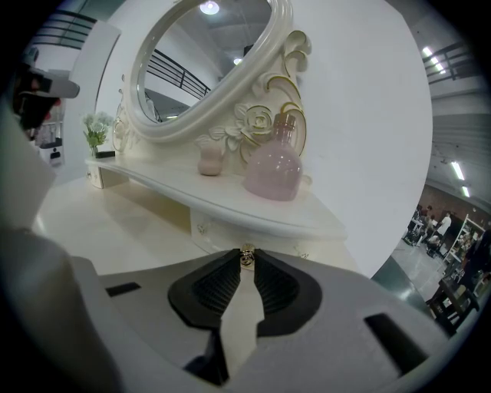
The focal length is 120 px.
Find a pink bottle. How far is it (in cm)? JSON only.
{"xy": [274, 169], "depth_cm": 13.8}
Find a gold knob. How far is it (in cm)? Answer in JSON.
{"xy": [246, 258], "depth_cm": 10.3}
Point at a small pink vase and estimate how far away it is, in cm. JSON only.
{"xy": [210, 160], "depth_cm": 18.3}
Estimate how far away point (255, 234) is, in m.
0.12
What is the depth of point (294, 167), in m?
0.13
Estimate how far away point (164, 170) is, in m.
0.18
